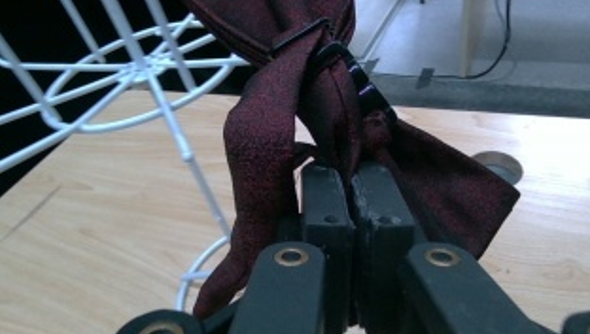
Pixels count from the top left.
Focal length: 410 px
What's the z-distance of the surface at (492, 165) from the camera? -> About 36.7 cm
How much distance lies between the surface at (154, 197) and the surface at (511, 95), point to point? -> About 135.3 cm
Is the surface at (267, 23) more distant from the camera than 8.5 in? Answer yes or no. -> No
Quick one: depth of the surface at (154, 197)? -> About 44.9 cm
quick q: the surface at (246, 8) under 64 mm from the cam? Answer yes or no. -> No
